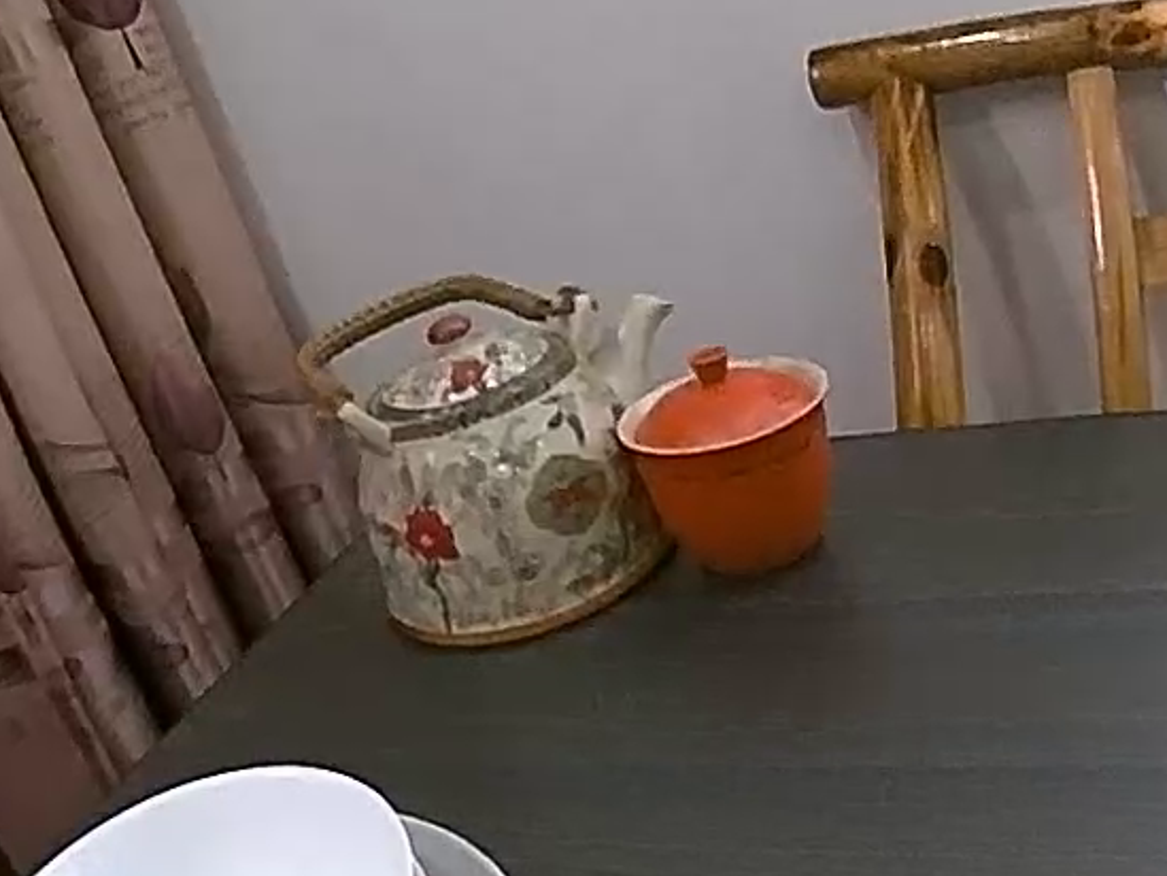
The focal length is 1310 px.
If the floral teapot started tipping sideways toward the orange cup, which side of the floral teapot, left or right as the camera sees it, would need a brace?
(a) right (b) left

a

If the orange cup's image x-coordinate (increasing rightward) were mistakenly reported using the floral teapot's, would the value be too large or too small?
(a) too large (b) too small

b

